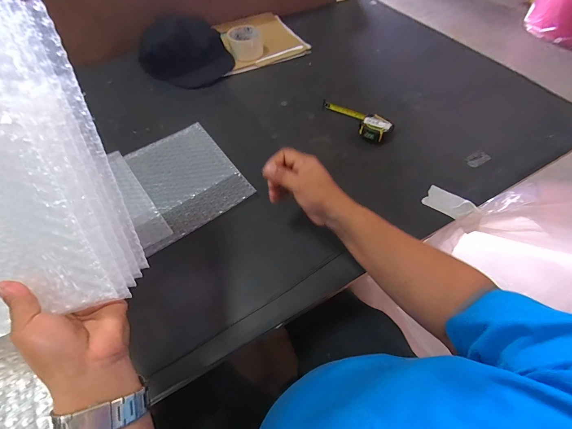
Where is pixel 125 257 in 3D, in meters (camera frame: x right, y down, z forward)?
(-0.132, 0.036, 0.236)

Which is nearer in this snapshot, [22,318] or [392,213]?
[22,318]

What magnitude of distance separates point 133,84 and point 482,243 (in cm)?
91.6

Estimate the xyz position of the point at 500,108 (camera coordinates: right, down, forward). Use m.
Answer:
(0.482, -0.237, 0.639)

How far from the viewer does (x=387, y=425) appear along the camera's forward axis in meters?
0.210

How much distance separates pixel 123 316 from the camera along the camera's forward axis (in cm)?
25.3

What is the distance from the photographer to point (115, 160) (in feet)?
1.761

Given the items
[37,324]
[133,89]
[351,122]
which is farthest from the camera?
[133,89]

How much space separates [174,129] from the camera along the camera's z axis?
0.604 m

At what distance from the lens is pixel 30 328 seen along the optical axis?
0.223 meters

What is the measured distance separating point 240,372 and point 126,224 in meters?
0.478

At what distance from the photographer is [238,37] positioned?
2.447ft

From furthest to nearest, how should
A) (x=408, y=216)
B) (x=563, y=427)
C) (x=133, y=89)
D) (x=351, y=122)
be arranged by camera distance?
(x=133, y=89) > (x=351, y=122) > (x=408, y=216) > (x=563, y=427)

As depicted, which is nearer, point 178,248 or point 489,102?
point 178,248

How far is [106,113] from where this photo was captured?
633mm

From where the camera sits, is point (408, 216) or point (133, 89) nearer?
point (408, 216)

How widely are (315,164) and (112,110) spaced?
0.537m

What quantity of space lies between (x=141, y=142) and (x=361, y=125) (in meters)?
0.447

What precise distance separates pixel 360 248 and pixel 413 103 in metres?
0.558

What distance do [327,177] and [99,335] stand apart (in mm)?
270

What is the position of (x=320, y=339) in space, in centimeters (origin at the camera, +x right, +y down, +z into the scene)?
(7.3, 26.4, 60.3)

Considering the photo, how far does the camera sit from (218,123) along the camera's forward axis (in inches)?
24.07

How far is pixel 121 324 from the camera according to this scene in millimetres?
247
